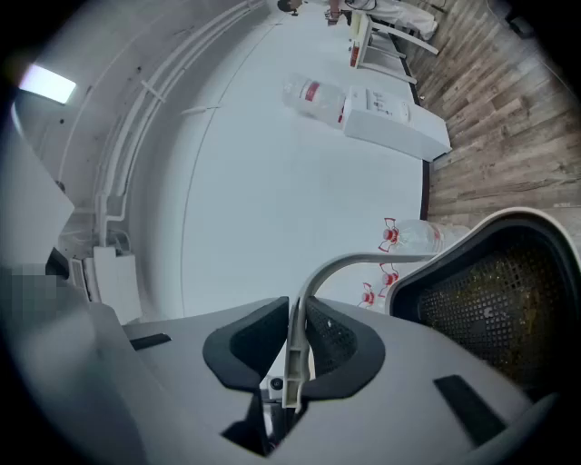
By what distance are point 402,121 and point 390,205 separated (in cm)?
59.6

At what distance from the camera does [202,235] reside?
924 millimetres

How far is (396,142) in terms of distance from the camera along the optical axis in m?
0.776

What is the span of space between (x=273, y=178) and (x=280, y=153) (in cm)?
20.4

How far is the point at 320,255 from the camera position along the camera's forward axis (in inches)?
33.88

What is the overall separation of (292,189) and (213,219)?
612mm

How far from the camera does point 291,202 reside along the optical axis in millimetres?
884

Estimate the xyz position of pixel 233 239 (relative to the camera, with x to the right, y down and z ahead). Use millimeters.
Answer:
(-417, 65, 904)

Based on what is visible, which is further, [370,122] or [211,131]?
[211,131]

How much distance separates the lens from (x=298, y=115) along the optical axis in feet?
2.999

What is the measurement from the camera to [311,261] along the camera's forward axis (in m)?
0.862

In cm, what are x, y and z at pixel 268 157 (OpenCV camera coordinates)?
(-18.5, -52.0, 91.1)

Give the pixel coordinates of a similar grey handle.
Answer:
[348, 261]

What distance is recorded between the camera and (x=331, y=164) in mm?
876

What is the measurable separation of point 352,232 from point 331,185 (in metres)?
0.341

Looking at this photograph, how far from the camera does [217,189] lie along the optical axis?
3.051 feet
